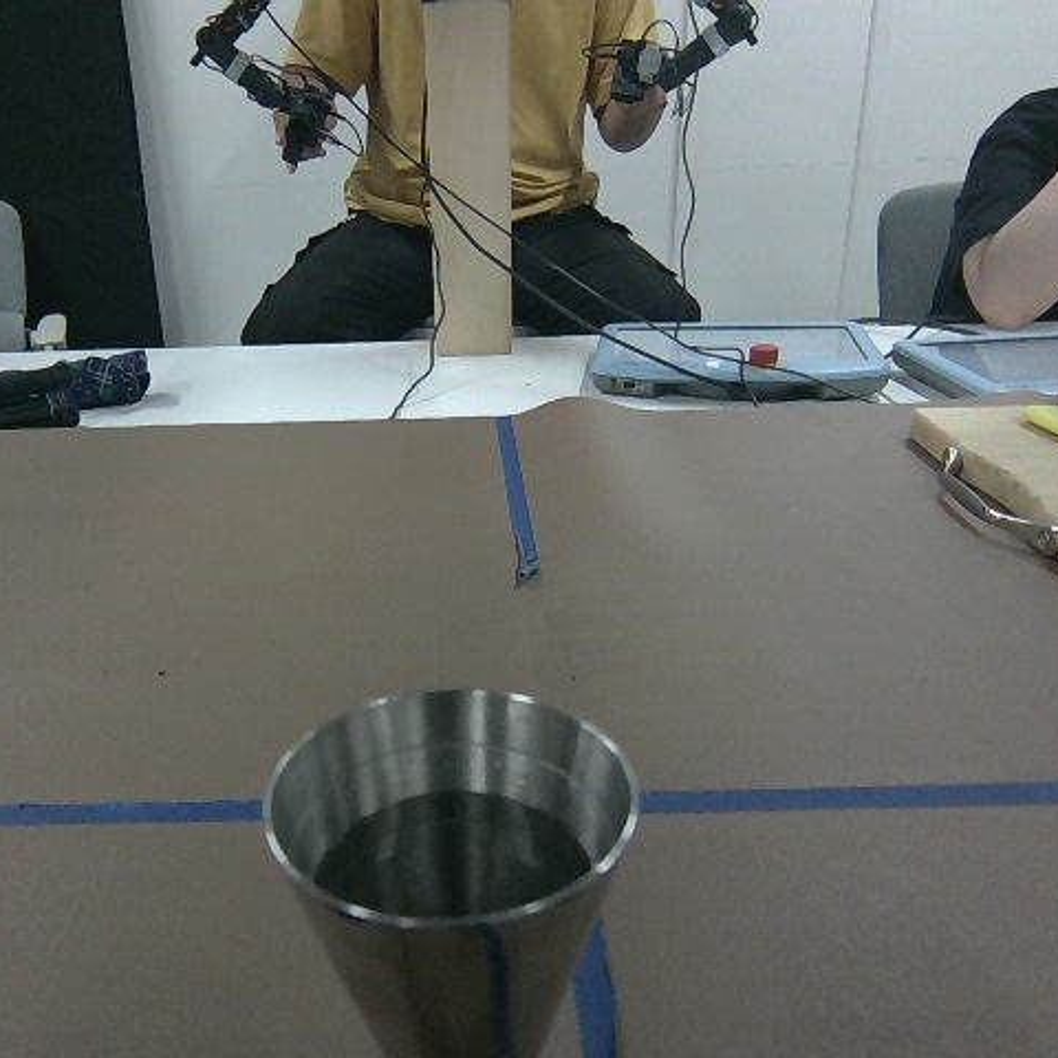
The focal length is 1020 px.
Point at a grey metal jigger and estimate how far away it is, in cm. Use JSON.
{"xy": [450, 827], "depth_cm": 15.0}
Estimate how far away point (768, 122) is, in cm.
238.1
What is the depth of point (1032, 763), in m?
0.32
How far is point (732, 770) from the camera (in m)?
0.32
